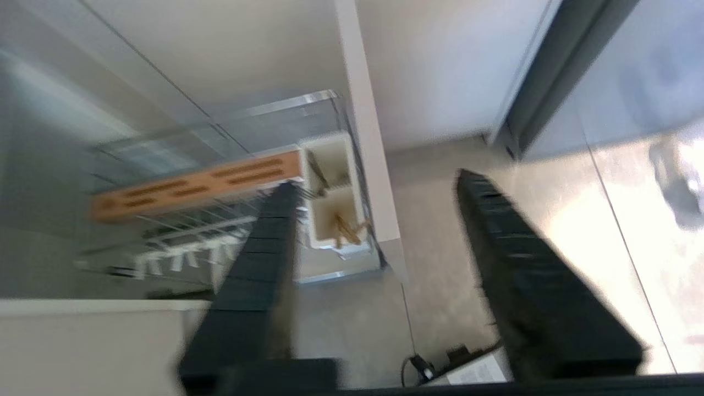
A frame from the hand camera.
which one closer to camera, the white utensil cup or the pulled-out dish rack?
The white utensil cup

What's the minimum gripper opening that fits around the slotted wooden strip? A rough figure will do.
2 inches

